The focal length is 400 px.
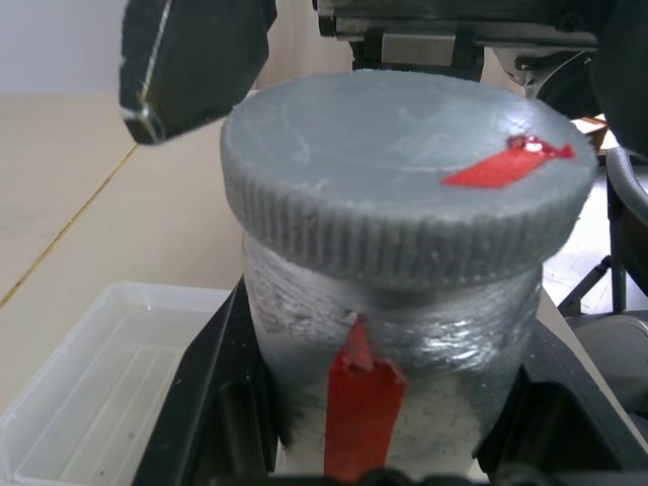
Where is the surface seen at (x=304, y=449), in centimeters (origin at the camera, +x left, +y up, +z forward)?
(0.3, -3.4, 6.6)

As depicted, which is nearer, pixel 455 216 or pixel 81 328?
pixel 455 216

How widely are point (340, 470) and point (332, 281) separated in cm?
3.3

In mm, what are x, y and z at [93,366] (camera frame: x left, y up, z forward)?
(134, -71, 228)

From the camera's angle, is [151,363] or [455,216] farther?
[151,363]

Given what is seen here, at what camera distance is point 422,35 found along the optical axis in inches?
3.52

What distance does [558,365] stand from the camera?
63mm

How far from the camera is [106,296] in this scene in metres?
0.247

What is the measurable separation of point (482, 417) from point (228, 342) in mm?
42

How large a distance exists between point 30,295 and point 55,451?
0.141m

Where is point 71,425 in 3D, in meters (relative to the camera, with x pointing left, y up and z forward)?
(0.130, -0.093, 0.201)

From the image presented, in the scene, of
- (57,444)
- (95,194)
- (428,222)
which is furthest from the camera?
(95,194)

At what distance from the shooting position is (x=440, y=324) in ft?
0.174

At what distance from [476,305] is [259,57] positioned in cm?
6.6

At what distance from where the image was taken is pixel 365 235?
0.166 feet

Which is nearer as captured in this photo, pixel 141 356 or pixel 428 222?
pixel 428 222

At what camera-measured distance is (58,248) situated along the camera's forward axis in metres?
0.331

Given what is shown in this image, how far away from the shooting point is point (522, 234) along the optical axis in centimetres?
5.1

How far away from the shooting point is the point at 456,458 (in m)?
0.064

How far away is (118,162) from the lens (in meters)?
0.459

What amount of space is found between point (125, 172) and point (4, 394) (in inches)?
10.92

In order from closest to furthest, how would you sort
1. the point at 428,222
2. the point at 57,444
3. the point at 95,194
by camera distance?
the point at 428,222 → the point at 57,444 → the point at 95,194

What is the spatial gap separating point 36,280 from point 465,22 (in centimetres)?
33.6
